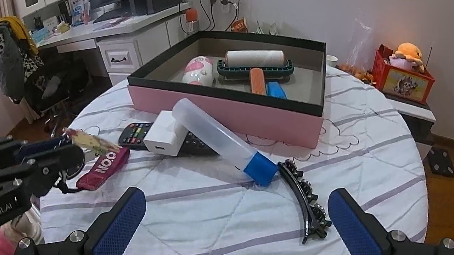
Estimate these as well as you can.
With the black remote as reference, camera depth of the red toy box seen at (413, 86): farther.
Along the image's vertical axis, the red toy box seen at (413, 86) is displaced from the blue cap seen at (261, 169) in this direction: up.
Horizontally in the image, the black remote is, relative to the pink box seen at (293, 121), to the left.
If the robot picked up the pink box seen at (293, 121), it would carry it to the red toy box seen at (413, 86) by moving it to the right in the frame.
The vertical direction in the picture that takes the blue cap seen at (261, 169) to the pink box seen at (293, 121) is up.
